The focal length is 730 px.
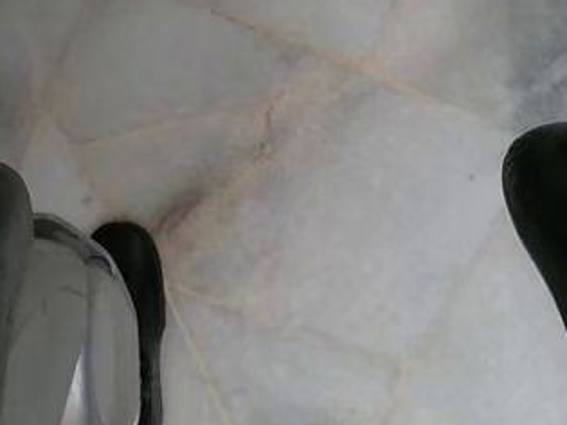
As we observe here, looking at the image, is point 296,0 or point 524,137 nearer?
point 524,137

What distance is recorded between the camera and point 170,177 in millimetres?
624

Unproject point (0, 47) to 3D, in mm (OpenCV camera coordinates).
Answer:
(-248, -144, 606)

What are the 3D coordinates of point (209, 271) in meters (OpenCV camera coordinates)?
(-0.065, 0.051, 0.632)

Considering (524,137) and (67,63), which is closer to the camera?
(524,137)

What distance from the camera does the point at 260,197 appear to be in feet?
2.076

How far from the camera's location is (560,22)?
0.653m

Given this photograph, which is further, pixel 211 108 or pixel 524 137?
pixel 211 108

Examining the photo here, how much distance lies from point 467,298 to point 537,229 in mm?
575

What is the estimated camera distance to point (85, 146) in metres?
0.616

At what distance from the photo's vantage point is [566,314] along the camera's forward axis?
0.311 ft

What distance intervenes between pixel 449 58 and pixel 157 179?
0.275 metres

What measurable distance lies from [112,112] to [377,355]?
12.32 inches

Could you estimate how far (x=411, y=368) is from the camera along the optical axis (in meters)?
0.654

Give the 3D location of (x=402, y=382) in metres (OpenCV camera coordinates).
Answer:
(0.101, 0.147, 0.654)

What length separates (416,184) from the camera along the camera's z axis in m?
0.646

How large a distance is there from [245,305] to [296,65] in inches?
8.39

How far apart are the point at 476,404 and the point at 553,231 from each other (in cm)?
60.5

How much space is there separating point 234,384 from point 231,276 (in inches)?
3.73

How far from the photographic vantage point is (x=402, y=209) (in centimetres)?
64.6

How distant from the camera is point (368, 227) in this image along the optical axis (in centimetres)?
64.3
